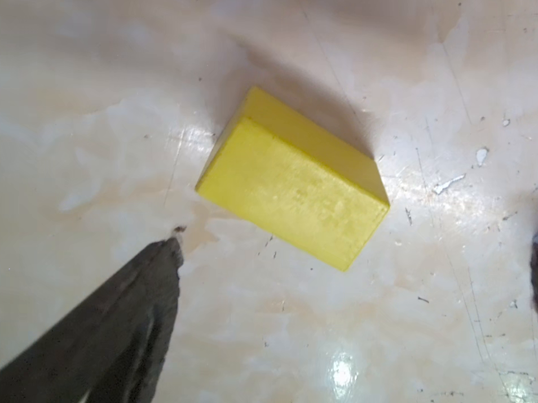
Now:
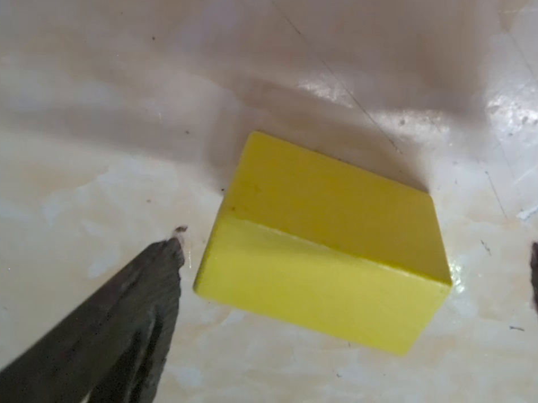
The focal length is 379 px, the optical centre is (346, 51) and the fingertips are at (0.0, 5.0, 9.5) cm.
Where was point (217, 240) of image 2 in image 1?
[230, 140]
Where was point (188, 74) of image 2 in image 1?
[216, 31]
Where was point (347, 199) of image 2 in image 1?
[320, 142]
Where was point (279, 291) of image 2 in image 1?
[264, 196]
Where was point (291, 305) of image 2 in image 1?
[270, 210]
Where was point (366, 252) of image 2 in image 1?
[335, 173]
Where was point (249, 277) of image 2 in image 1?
[245, 182]
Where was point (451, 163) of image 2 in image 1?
[393, 136]
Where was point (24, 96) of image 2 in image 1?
[72, 24]
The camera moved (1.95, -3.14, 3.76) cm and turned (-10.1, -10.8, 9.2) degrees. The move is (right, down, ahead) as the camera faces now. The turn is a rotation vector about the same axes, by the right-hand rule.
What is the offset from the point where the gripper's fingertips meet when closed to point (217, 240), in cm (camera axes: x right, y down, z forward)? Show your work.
In image 1: (230, 140)
Lens distortion: small
With the camera's turn undone = (230, 140) rotated by (10.1, 10.8, -9.2) degrees = (316, 81)
Parallax in y = 81 − 240 = -159 px
Pixels from centre = 81 − 51 = 30 px
Depth = (focal length × move down − pixels from centre × move ahead) / parallax = (379 × (-3.14) − 30 × 3.76) / (-159) = (-1190.06 − 112.8) / (-159) = -1302.86 / (-159) = 8.2 cm
Right of the camera ≈ -2.8 cm
Down from the camera ≈ 3.8 cm
Offset = (right, down, depth) − fingertips = (-2.8, 3.8, 8.2) − (0.0, 5.0, 9.5) = (-2.8, -1.2, -1.3) cm
Between the fingers? maybe
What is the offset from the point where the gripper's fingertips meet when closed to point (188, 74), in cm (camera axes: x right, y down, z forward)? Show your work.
In image 1: (216, 31)
Lens distortion: small
With the camera's turn undone = (216, 31) rotated by (10.1, 10.8, -9.2) degrees = (283, -20)
Parallax in x = 283 − 188 = 95 px
Pixels from centre = 283 − 346 = -63 px
Depth = (focal length × move right − pixels from centre × move ahead) / parallax = (379 × 1.95 − (-63) × 3.76) / 95 = (739.05 − (-236.88)) / 95 = 975.93 / 95 = 10.3 cm
Right of the camera = (x − centre x) × depth / focal length = (188 − 346) × 10.3 / 379 = -4.3 cm
Down from the camera = (y − centre y) × depth / focal length = (74 − 51) × 10.3 / 379 = 0.6 cm
Offset = (right, down, depth) − fingertips = (-4.3, 0.6, 10.3) − (0.0, 5.0, 9.5) = (-4.3, -4.4, 0.8) cm
Between the fingers? no
